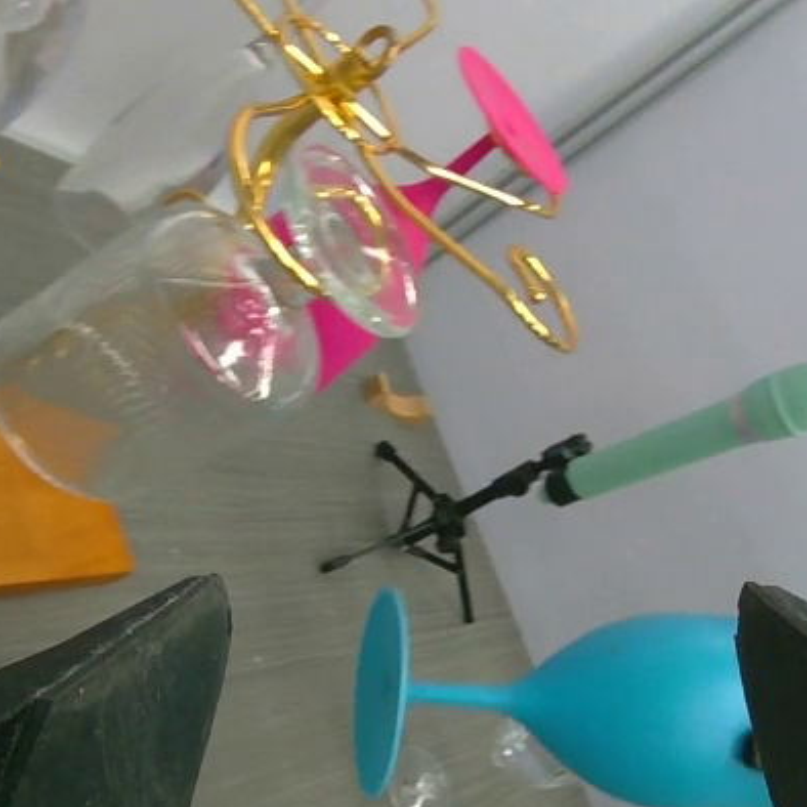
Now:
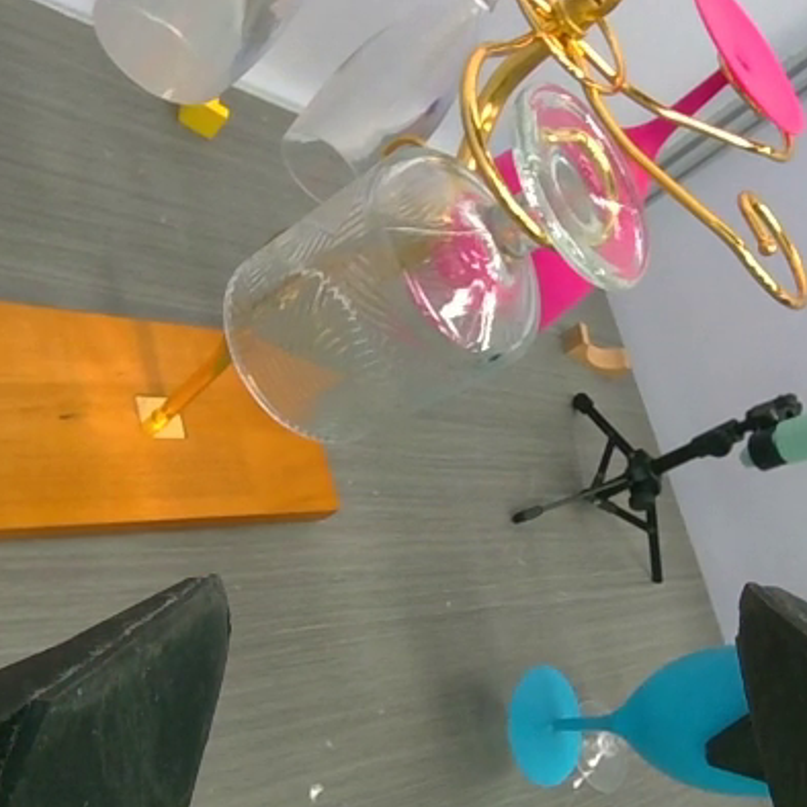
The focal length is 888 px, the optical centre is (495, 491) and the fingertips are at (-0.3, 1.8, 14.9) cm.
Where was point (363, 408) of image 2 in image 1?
[144, 463]
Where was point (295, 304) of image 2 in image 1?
[64, 359]
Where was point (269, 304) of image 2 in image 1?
[35, 359]
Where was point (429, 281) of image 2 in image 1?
[207, 332]
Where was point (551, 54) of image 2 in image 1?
[323, 115]
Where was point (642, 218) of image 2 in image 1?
[418, 270]
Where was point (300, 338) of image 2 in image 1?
[70, 393]
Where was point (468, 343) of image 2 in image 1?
[247, 392]
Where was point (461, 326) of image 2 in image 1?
[241, 376]
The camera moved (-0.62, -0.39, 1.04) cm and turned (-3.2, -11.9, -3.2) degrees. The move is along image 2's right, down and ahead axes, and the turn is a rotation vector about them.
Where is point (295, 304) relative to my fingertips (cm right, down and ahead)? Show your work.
Match in image 1: (64, 359)
Lens distortion: small, but the parallax is too slight for a reliable depth
Depth by eye ≈ 24.6 cm
Right of the camera = (x − centre x) × depth / focal length = (295 − 495) × 24.6 / 888 = -5.5 cm
Down from the camera = (y − centre y) × depth / focal length = (304 − 491) × 24.6 / 888 = -5.2 cm
Offset = (right, down, depth) − fingertips = (-5.5, -5.2, 24.6) − (-0.3, 1.8, 14.9) = (-5.2, -7.0, 9.7) cm
Would the fingertips close on that exact spot? no
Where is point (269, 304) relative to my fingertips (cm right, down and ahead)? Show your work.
Match in image 1: (35, 359)
Lens distortion: small, but the parallax is too slight for a reliable depth
Depth by eye ≈ 25.2 cm
Right of the camera = (x − centre x) × depth / focal length = (269 − 495) × 25.2 / 888 = -6.4 cm
Down from the camera = (y − centre y) × depth / focal length = (304 − 491) × 25.2 / 888 = -5.3 cm
Offset = (right, down, depth) − fingertips = (-6.4, -5.3, 25.2) − (-0.3, 1.8, 14.9) = (-6.1, -7.1, 10.3) cm
Would the fingertips close on that exact spot? no
